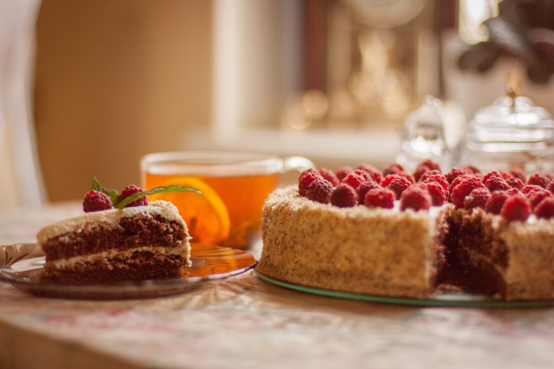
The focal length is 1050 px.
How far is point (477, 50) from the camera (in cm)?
97.8
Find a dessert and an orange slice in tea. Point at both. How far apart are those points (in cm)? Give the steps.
Dessert: at (117, 239), depth ≈ 67.7 cm
Orange slice in tea: at (199, 209), depth ≈ 77.3 cm
Offset across the image ≈ 4.8 cm
Depth offset = 77.3 - 67.7 = 9.6 cm
Straight-line distance = sqrt(offset across the image^2 + depth offset^2) = sqrt(4.8^2 + 9.6^2) = 10.7 cm
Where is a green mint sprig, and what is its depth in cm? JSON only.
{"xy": [138, 194], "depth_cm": 68.3}
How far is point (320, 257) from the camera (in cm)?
64.5
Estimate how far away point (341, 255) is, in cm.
63.6
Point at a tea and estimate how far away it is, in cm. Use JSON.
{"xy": [218, 205], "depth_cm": 77.7}
